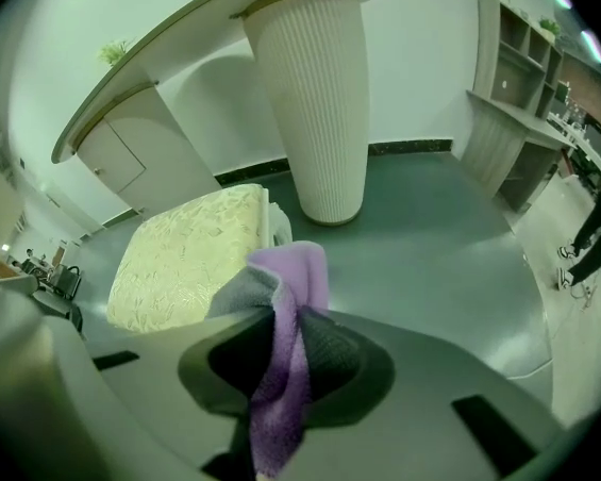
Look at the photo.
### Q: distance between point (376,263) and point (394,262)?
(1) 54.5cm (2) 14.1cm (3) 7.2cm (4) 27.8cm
(3) 7.2cm

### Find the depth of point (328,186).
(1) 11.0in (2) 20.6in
(2) 20.6in

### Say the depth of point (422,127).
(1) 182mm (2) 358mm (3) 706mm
(3) 706mm

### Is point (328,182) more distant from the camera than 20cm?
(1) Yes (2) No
(1) Yes

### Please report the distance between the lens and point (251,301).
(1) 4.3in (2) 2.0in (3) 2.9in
(1) 4.3in

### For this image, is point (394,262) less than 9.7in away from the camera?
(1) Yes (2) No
(2) No

